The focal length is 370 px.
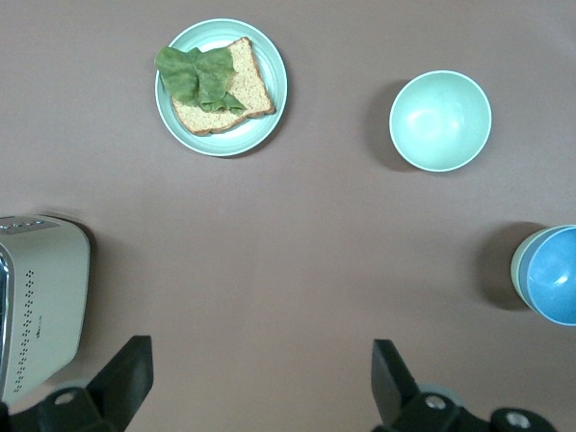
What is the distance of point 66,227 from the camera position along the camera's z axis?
574mm

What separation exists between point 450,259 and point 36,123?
0.693m

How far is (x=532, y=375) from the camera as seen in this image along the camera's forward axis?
1.880ft

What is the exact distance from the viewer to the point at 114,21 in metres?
0.578

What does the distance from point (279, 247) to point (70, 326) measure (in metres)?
0.347

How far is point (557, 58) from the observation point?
53.5cm

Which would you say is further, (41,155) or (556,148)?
(41,155)

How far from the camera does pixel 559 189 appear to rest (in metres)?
0.550

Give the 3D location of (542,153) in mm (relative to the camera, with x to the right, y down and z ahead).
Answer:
(375, -92, 547)

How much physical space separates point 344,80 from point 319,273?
0.972 ft

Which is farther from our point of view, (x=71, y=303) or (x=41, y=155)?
(x=41, y=155)

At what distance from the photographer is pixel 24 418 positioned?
0.339ft

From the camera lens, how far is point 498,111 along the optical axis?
1.794 ft

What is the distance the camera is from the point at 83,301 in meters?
0.596

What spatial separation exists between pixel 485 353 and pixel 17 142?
0.823 m

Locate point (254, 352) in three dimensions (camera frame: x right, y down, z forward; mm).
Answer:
(-54, 222, 605)

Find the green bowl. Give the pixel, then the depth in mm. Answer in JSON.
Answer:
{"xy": [516, 269], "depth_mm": 524}

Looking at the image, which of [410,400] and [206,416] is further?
[206,416]
